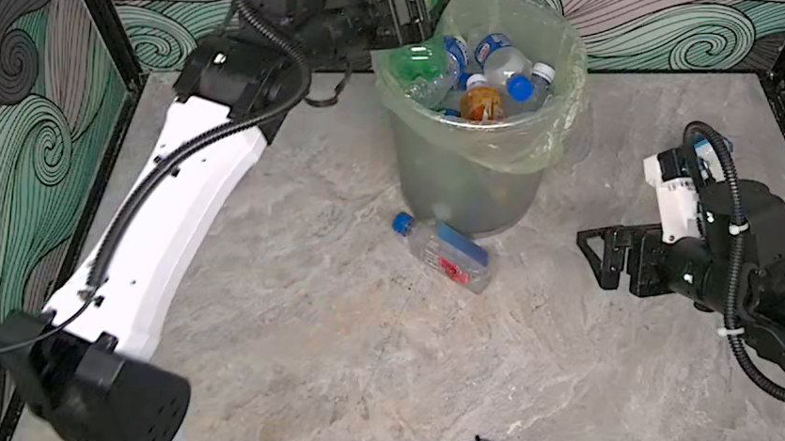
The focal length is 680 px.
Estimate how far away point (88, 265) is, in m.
0.453
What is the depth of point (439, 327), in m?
0.927
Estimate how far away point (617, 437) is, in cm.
84.0
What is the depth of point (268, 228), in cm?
102.8
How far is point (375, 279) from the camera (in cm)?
97.3
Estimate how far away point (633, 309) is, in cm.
94.2
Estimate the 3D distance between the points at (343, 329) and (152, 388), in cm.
43.5
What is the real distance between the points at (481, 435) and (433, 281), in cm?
21.7
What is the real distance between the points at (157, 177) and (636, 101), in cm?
92.4
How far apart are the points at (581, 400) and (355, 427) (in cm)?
28.6
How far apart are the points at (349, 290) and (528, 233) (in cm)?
28.1
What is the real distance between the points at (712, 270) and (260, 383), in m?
0.576
